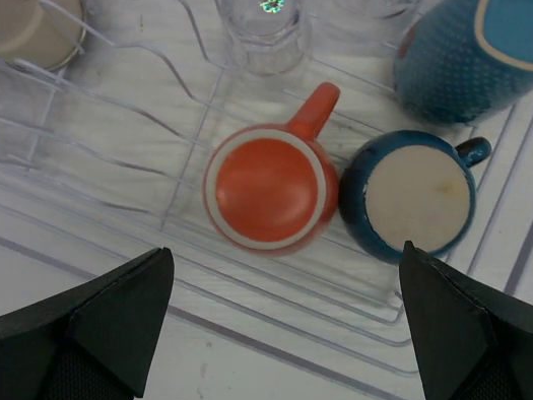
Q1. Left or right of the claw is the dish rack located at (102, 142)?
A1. Left

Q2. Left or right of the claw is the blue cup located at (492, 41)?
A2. Right

